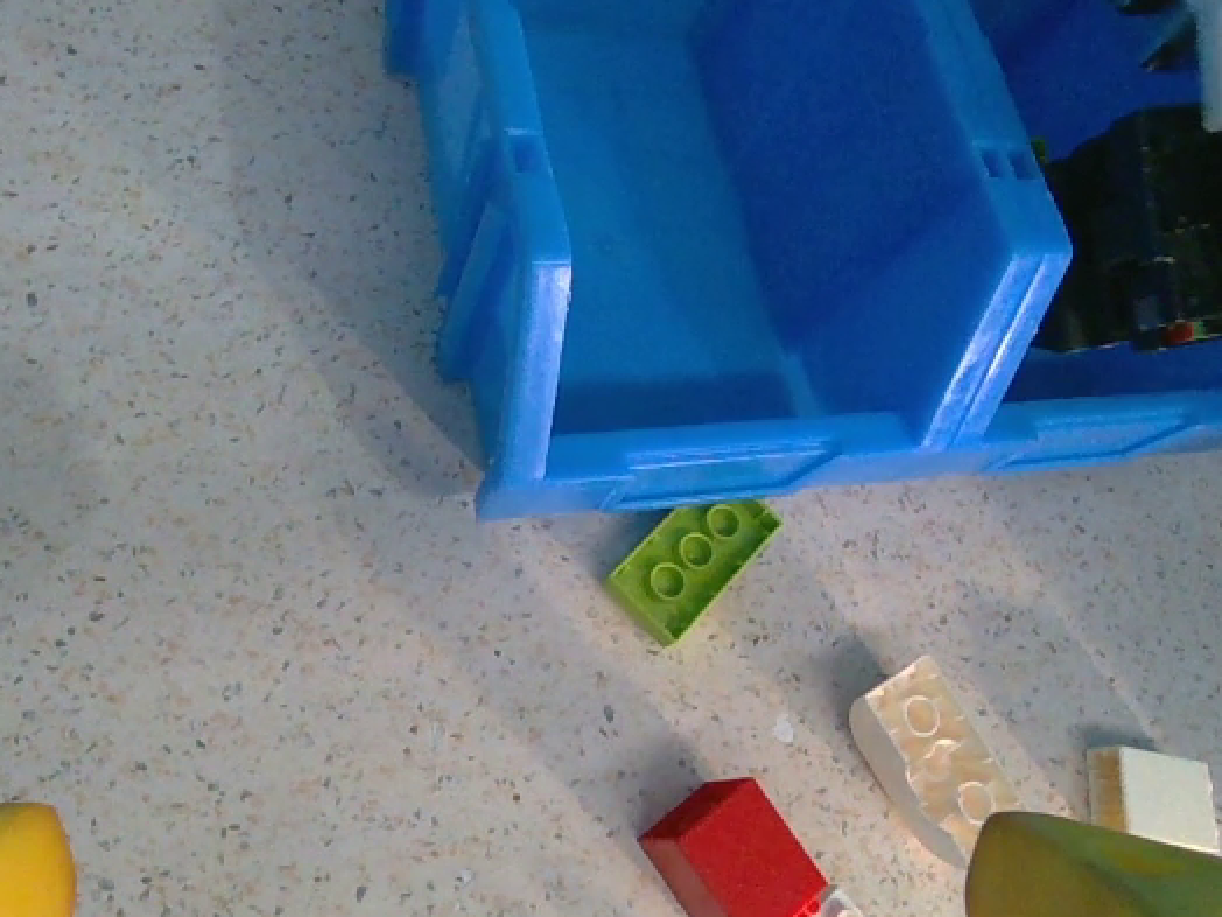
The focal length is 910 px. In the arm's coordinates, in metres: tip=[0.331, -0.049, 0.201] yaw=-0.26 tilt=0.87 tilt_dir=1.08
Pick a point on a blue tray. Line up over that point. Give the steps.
Blue tray: pixel (754, 241)
Spot straight below the gripper: (352, 866)
Gap right in the picture ≈ 0.142 m
Gap up in the picture ≈ 0.236 m
Picture right, in the arm's axes = (cos(yaw), sin(yaw)) = (cos(-0.26), sin(-0.26)) = (0.966, -0.257)
Picture up, in the arm's axes = (-sin(yaw), cos(yaw)) = (0.257, 0.966)
Move = gap right · picture right + gap up · picture up = 0.142 · (0.966, -0.257) + 0.236 · (0.257, 0.966) = (0.198, 0.191) m
New position = tip + move = (0.331, -0.049) + (0.198, 0.191) = (0.529, 0.142) m
Length of the move = √(0.198² + 0.191²) = 0.275 m
Lined up before the move (within 0.02 m)? 0.275 ≥ 0.02, so no
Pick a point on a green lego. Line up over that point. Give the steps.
Green lego: pixel (677, 572)
Spot straight below the gripper: (352, 866)
Gap right in the picture ≈ 0.101 m
Gap up in the picture ≈ 0.094 m
Picture right, in the arm's axes = (cos(yaw), sin(yaw)) = (cos(-0.26), sin(-0.26)) = (0.966, -0.257)
Picture up, in the arm's axes = (-sin(yaw), cos(yaw)) = (0.257, 0.966)
Move = gap right · picture right + gap up · picture up = 0.101 · (0.966, -0.257) + 0.094 · (0.257, 0.966) = (0.122, 0.065) m
New position = tip + move = (0.331, -0.049) + (0.122, 0.065) = (0.453, 0.016) m
Length of the move = √(0.122² + 0.065²) = 0.138 m
Lined up before the move (within 0.02 m)? 0.138 ≥ 0.02, so no
